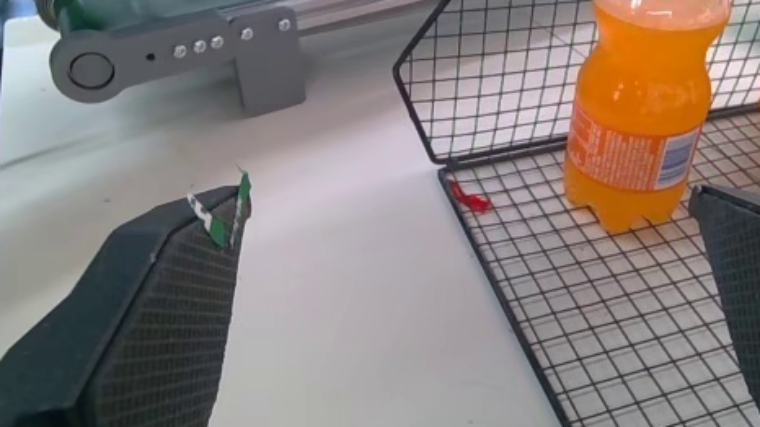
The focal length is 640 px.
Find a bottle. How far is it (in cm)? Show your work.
Pixel: (662, 5)
Edge pixels: (593, 52), (707, 74)
Apparent size = sqrt((707 - 593)**2 + (74 - 52)**2) = 116 px
Real size ~ 5.1 cm
Depth = focal length * real size / apparent size = 640 * 5.1 / 116 = 28.1 cm
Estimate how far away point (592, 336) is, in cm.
28.0
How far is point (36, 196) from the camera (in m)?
0.357
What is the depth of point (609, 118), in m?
0.294
